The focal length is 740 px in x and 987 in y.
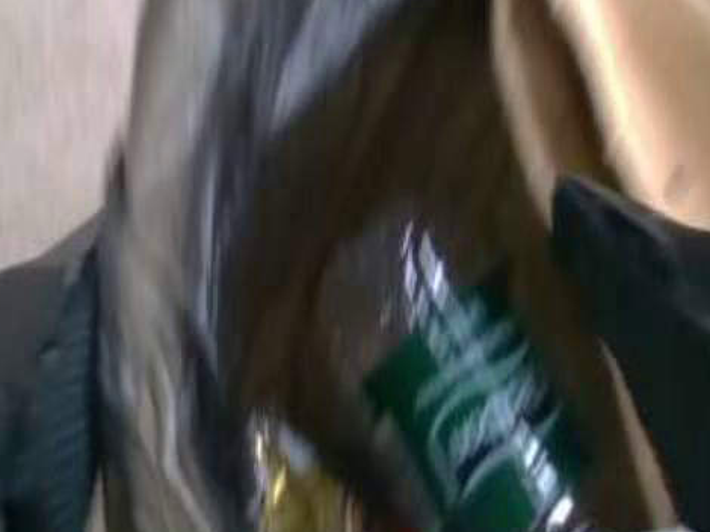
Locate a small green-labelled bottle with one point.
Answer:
(472,419)

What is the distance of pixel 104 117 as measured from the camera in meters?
0.40

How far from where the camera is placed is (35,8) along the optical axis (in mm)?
403

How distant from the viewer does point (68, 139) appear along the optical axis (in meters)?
0.39

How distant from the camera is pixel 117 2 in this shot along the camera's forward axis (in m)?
0.42
